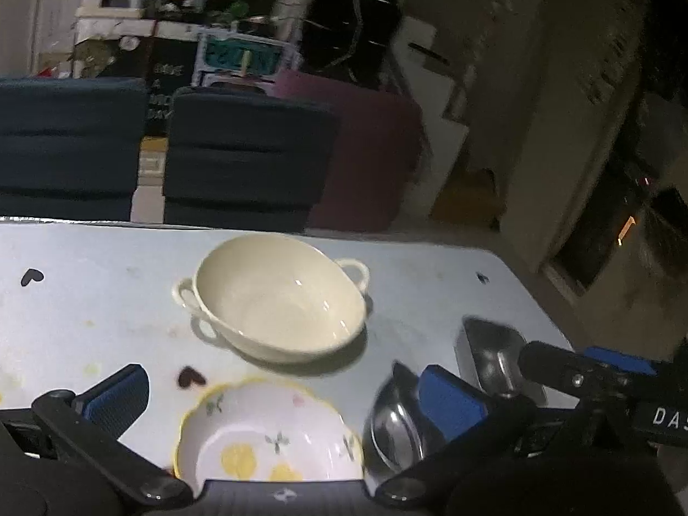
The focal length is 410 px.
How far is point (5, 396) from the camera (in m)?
0.30
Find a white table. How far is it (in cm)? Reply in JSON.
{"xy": [10, 312], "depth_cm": 37.0}
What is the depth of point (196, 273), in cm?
41.1
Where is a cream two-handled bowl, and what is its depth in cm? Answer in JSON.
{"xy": [280, 298], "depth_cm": 49.9}
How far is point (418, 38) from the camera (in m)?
1.73
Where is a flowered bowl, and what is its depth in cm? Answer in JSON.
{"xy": [271, 438], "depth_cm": 35.0}
